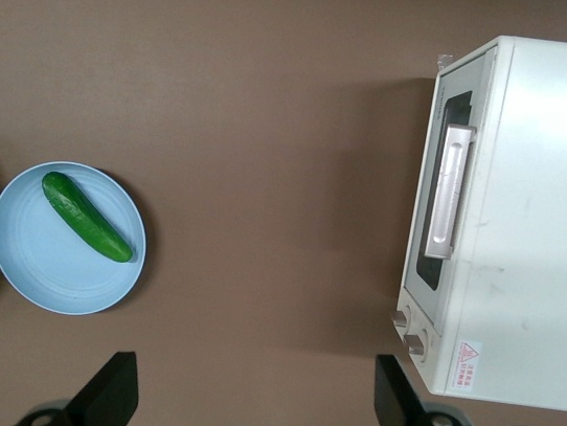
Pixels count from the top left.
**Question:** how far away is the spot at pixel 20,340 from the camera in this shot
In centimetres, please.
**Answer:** It's 63.5 centimetres away.

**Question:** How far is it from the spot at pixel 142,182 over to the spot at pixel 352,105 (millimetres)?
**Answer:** About 323 millimetres apart.

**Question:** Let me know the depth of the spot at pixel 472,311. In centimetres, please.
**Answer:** That's 39.4 centimetres.

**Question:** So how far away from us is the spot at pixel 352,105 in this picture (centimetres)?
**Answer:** It's about 56.9 centimetres away.

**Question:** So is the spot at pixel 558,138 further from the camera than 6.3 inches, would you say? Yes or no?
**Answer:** Yes

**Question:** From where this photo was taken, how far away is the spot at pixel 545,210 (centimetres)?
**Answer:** Depth: 37.7 centimetres.

